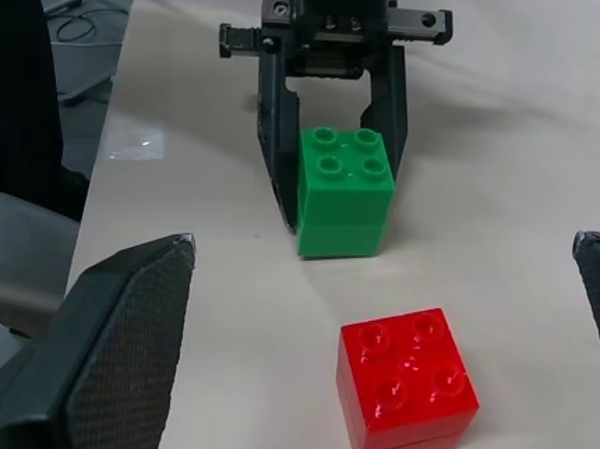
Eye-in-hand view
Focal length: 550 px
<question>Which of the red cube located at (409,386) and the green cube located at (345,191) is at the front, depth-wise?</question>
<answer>Closer: the red cube</answer>
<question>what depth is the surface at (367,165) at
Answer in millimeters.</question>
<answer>It's 184 millimeters away.</answer>
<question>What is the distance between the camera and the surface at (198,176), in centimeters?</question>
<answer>Approximately 23.3 centimeters.</answer>
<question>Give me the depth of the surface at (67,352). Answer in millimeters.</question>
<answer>Around 64 millimeters.</answer>
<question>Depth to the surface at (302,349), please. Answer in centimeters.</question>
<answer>The depth is 18.4 centimeters.</answer>
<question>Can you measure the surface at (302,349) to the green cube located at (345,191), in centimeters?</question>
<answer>They're about 5.3 centimeters apart.</answer>
